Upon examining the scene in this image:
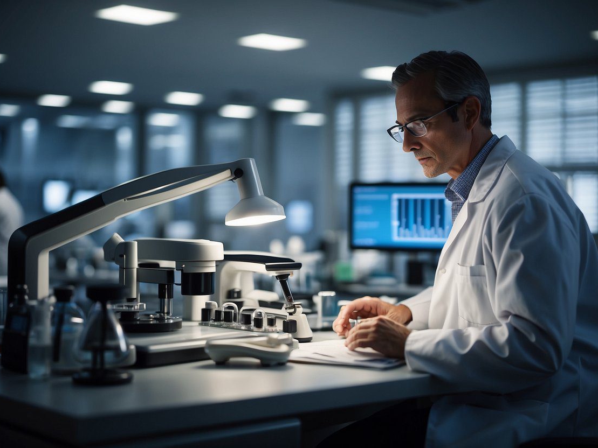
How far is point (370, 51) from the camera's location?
590cm

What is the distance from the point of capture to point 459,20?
4951mm

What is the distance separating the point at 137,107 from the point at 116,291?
781cm

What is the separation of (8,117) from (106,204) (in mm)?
7026

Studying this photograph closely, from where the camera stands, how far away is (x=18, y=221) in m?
6.16

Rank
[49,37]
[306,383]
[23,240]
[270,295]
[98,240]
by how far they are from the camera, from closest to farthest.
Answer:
[306,383]
[23,240]
[270,295]
[49,37]
[98,240]

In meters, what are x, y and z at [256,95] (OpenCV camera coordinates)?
(-0.51, -1.53, 8.04)

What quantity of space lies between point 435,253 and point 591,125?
2370 millimetres

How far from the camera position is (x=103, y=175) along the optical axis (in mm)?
8582

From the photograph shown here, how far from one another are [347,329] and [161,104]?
717cm

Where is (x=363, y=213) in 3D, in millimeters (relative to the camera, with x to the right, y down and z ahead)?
(406, -66, 4265)

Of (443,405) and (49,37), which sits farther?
(49,37)

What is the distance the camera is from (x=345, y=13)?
4745 millimetres

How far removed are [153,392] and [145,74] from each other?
5911 mm

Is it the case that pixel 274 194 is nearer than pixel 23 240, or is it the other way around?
pixel 23 240

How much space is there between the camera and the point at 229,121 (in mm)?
9274

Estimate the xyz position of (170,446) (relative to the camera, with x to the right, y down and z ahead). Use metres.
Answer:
(-0.22, 0.38, 1.14)

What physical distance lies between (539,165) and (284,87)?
6.03 meters

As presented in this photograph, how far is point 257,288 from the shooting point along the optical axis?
19.4 ft

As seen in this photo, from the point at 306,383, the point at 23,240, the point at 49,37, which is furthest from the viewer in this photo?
the point at 49,37

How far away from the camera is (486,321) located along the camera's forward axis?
1.58m

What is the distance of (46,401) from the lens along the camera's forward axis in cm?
118
